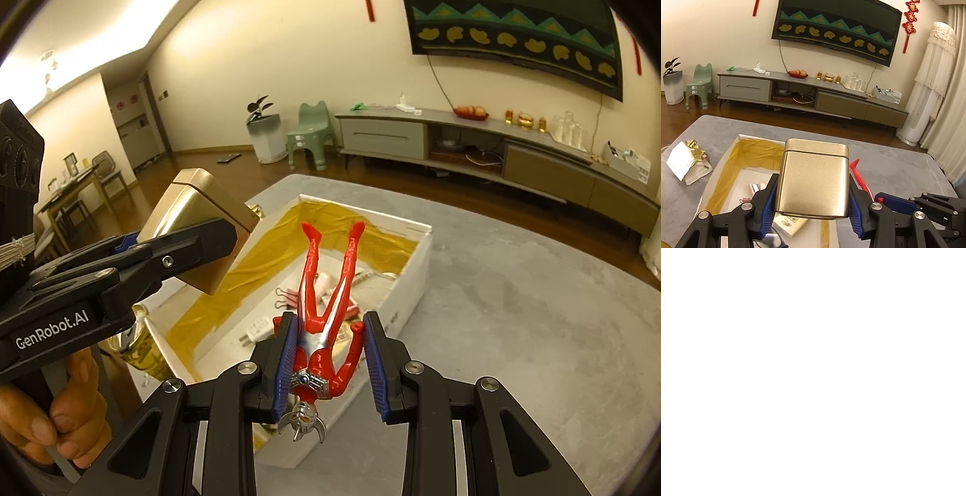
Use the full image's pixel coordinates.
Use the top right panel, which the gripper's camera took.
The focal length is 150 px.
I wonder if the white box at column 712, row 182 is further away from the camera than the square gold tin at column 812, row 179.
yes
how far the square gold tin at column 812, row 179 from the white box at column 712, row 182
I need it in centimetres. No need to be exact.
approx. 23 cm
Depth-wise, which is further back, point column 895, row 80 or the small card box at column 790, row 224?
point column 895, row 80
